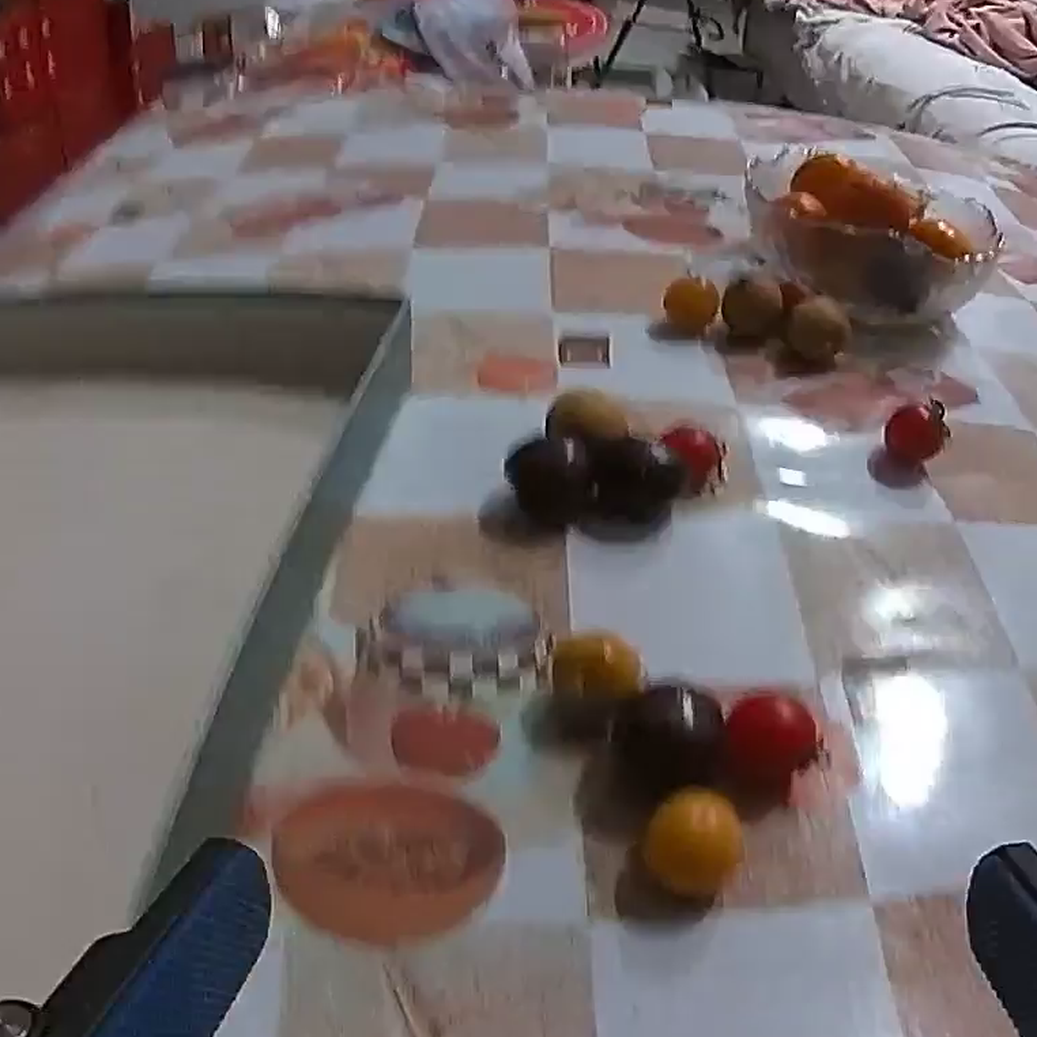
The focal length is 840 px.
<question>Tell me the width of the yellow fruit near (692,838) in the real world.</question>
<answer>0.8 in</answer>
